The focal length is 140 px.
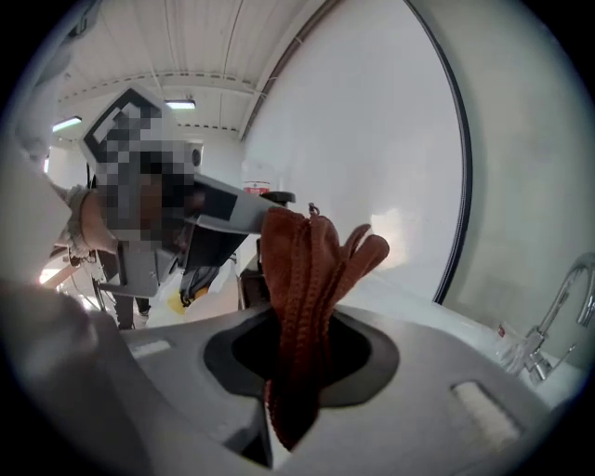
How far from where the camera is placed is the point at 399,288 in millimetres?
339

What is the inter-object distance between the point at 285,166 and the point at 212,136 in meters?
3.420

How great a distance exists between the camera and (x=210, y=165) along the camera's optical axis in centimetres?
297.7

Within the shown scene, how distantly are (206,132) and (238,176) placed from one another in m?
1.467

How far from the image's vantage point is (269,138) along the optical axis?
4.672ft

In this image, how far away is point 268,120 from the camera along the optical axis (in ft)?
4.946

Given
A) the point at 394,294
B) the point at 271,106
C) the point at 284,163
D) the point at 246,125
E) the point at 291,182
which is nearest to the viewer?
the point at 394,294

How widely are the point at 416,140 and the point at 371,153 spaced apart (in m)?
0.156

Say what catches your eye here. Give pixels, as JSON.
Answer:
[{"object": "rust-red cloth", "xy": [312, 266]}]

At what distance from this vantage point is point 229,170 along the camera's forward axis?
319.3cm

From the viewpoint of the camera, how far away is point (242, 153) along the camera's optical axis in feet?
10.698

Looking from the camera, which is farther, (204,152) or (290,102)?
(204,152)

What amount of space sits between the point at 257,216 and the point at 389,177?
1.442ft

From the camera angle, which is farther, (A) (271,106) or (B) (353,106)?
(A) (271,106)

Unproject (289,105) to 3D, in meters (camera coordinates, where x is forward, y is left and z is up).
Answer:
(0.980, 0.084, 1.111)

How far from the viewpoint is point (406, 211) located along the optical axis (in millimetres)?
331

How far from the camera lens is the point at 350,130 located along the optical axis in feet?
1.576

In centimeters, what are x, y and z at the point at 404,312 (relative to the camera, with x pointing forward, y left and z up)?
(29.7, -28.7, -21.9)
